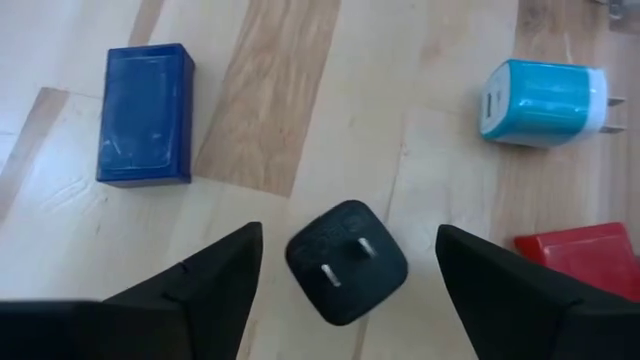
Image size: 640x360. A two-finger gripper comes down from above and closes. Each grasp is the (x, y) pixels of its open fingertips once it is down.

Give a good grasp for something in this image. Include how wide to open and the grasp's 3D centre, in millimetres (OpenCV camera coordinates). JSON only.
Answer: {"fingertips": [[444, 107], [606, 140]], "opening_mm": 70, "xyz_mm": [88, -25, 140]}

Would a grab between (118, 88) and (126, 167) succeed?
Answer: No

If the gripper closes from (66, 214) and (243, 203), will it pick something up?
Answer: No

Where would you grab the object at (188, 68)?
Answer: [[95, 124], [214, 117]]

